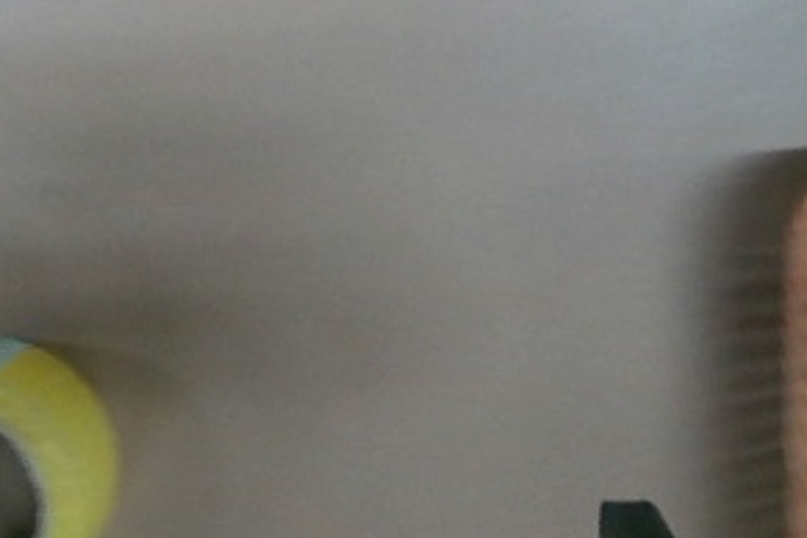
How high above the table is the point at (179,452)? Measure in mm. 0
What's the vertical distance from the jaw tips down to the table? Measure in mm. 275
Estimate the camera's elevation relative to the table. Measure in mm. 432
